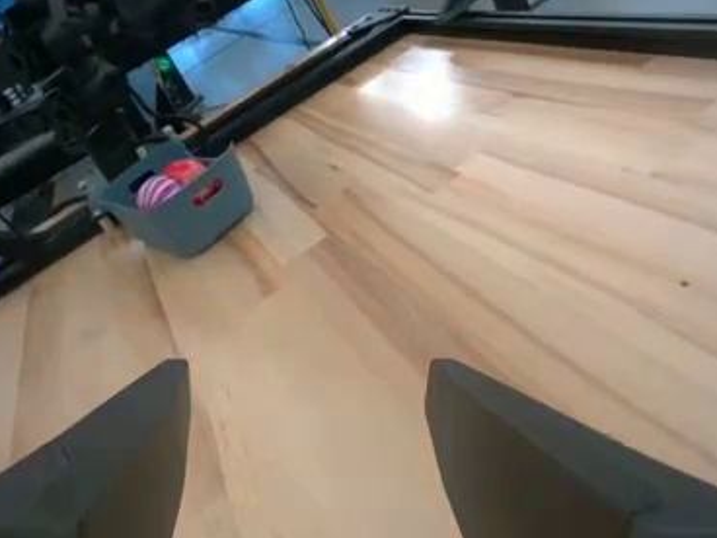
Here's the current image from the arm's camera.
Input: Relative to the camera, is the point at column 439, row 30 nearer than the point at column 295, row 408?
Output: No
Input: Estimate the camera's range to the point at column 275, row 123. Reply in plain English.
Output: The distance between the camera and the point at column 275, row 123 comes out to 71.9 cm.
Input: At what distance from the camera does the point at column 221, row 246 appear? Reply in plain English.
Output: The picture puts the point at column 221, row 246 at a depth of 52.6 cm.
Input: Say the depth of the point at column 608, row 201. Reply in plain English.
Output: The point at column 608, row 201 sits 36.5 cm from the camera.
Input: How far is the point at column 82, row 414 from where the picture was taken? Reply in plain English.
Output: The distance from the camera to the point at column 82, row 414 is 40.7 cm.
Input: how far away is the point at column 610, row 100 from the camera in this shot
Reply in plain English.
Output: The estimated depth of the point at column 610, row 100 from the camera is 44.8 cm.
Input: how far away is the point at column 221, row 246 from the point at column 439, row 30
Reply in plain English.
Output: Straight-line distance, the point at column 439, row 30 to the point at column 221, row 246: 35.8 cm.
